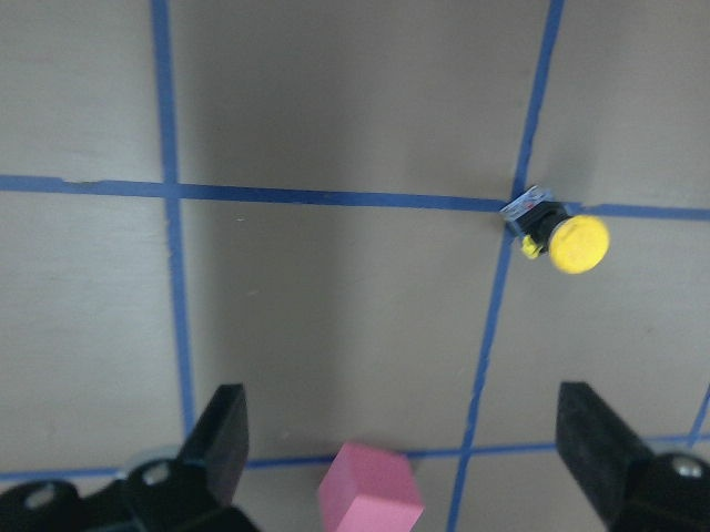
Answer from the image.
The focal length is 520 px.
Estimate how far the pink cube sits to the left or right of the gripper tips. left 0.5 inches
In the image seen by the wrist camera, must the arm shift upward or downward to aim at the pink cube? down
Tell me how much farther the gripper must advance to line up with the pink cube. 8.2 inches
